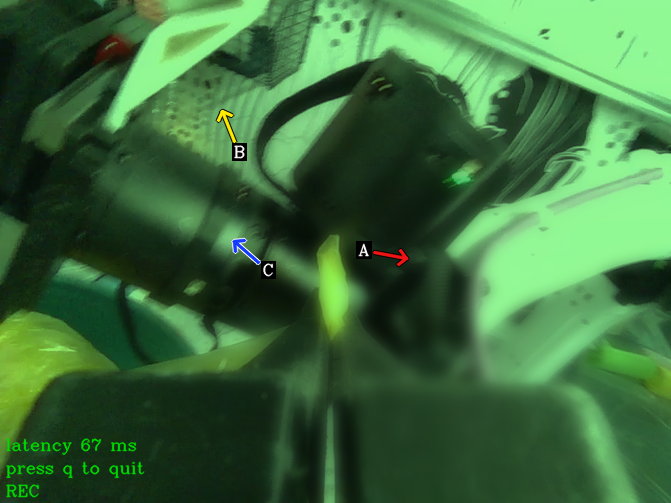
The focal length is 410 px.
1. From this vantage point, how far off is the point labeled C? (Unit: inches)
Roughly 6.5 inches.
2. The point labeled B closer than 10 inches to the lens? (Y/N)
N.
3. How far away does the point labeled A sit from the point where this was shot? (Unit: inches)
It's roughly 6.8 inches from the lens.
